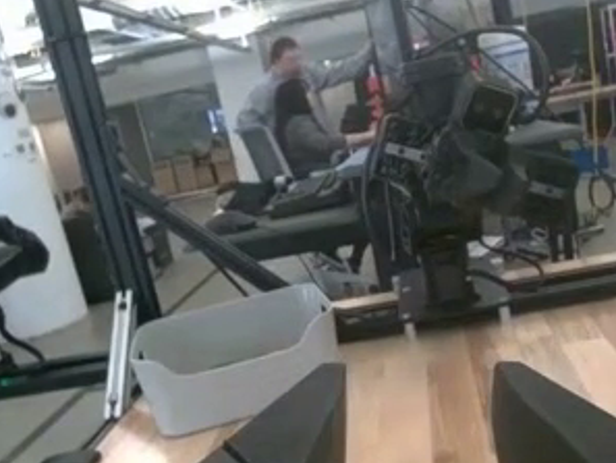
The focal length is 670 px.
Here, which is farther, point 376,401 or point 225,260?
point 225,260

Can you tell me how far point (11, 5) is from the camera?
14.700 feet

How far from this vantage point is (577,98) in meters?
4.314

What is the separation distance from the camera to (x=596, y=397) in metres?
0.510

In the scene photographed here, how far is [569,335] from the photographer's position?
645 mm

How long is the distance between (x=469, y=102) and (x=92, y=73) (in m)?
0.425

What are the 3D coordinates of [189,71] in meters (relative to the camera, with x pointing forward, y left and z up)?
(4.898, 0.821, 1.118)

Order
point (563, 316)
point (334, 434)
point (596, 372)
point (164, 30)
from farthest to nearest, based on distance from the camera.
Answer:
point (164, 30)
point (563, 316)
point (596, 372)
point (334, 434)

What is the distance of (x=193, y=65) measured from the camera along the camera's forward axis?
4896mm

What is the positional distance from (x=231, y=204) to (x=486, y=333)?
871 millimetres

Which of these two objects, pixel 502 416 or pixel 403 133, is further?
pixel 403 133

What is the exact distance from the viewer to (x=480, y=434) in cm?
49.9

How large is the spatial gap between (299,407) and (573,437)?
0.033m

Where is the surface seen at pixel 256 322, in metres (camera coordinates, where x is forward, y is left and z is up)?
(0.749, 0.056, -0.102)

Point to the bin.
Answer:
[235,356]

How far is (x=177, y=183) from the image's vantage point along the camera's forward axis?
4.949 metres

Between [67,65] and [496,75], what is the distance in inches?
18.06

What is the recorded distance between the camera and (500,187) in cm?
55.7
